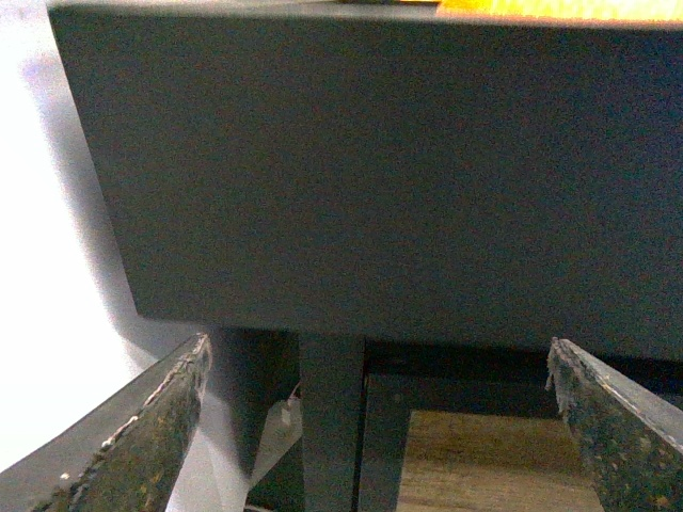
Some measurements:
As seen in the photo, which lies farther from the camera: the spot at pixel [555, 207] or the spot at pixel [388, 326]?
spot at pixel [388, 326]

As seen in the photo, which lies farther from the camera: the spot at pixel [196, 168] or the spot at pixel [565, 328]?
spot at pixel [565, 328]

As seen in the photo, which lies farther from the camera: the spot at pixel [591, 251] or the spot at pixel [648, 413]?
spot at pixel [591, 251]

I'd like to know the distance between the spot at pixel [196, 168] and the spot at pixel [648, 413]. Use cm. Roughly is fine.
20

